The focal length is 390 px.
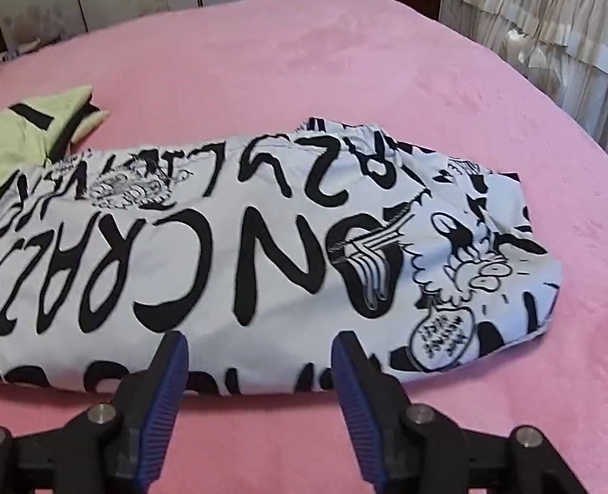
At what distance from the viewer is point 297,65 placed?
2.072ft

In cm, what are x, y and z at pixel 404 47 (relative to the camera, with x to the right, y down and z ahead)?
(21.5, -40.3, 69.1)

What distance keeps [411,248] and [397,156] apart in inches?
5.56

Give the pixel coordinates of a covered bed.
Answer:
(603, 16)

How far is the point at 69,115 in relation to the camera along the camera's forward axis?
492 mm

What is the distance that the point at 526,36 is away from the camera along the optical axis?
0.991 meters

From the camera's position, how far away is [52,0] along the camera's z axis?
1.508 m

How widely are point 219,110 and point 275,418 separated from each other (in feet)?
1.454

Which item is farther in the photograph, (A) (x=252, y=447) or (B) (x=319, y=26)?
(B) (x=319, y=26)

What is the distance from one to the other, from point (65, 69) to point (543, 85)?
4.797ft

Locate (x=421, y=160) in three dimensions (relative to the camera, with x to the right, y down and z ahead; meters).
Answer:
(0.128, -0.091, 0.390)

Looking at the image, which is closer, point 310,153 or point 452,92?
point 310,153

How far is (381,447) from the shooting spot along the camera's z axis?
71 millimetres

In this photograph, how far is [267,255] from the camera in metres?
0.261

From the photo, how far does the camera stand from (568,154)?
411 millimetres

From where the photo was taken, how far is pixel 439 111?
1.593 ft

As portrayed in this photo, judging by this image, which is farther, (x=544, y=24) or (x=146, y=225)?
(x=544, y=24)

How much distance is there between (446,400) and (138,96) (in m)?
0.661
